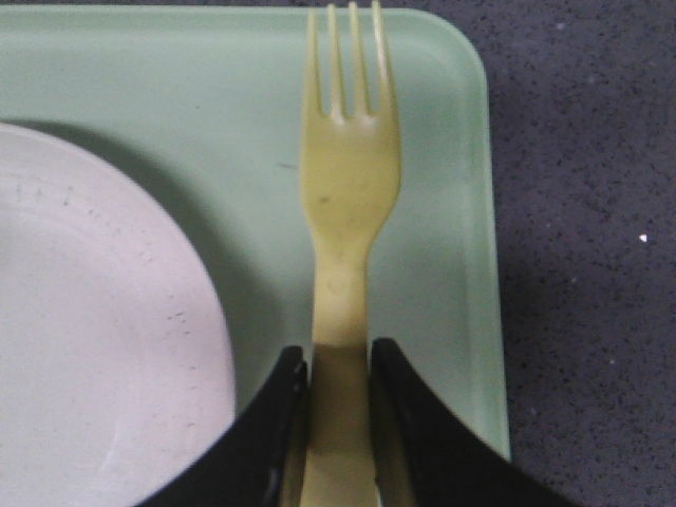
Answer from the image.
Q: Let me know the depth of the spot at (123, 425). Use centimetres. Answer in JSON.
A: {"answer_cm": 19.6}
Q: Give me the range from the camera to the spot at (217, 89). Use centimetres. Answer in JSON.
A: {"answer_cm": 21.7}
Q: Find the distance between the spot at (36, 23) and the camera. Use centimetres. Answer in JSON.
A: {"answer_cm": 21.5}
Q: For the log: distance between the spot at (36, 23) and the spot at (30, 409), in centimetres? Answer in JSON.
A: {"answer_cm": 15.3}
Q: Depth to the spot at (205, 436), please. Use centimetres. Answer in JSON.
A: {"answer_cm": 18.7}
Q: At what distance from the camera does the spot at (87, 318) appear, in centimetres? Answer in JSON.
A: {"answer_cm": 20.1}
